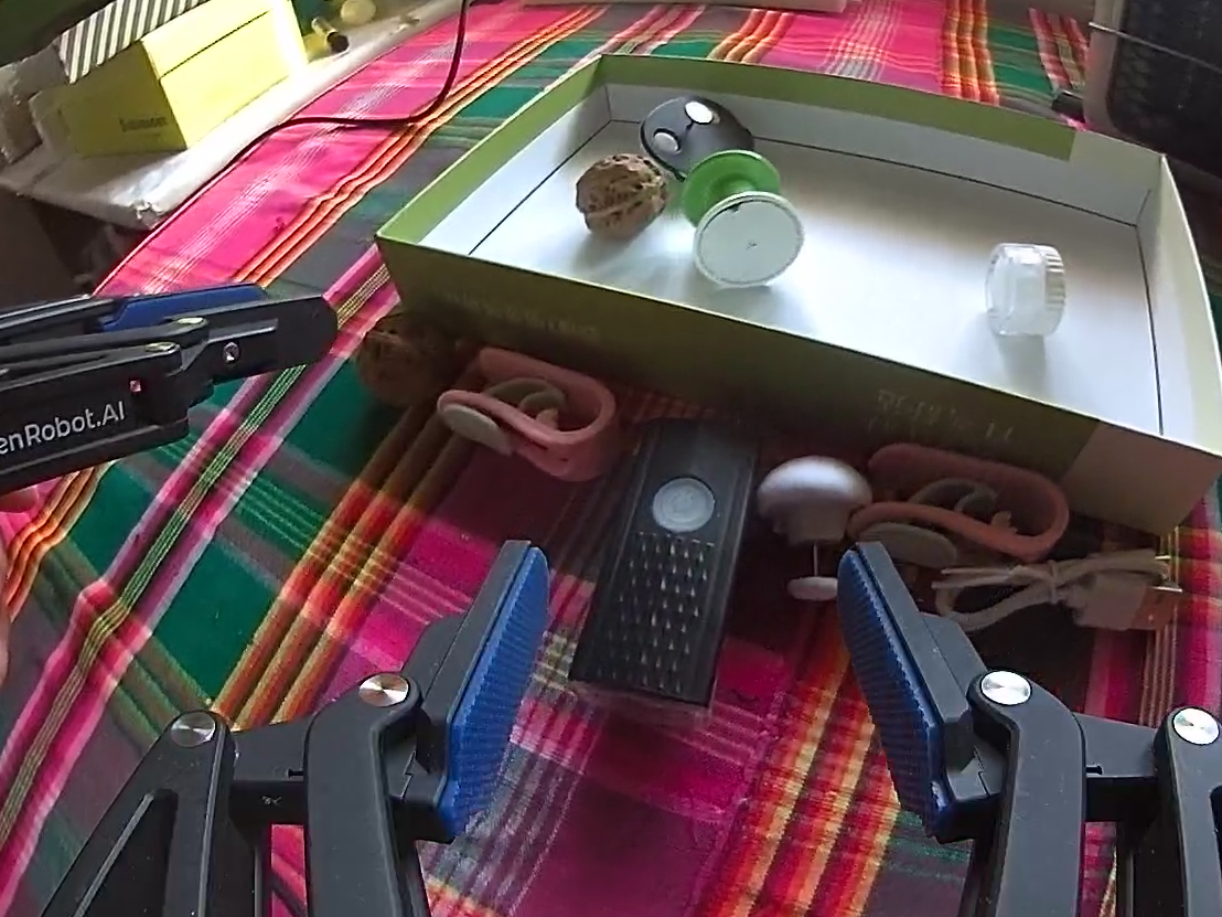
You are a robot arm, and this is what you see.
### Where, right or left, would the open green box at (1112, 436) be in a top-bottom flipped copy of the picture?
Right

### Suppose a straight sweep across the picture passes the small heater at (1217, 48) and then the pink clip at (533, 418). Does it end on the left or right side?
Left

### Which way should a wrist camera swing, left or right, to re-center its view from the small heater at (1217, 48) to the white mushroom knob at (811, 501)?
Left

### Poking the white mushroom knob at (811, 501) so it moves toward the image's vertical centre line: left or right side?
Right

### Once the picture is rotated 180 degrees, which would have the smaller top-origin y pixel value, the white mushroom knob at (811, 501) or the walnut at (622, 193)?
The white mushroom knob

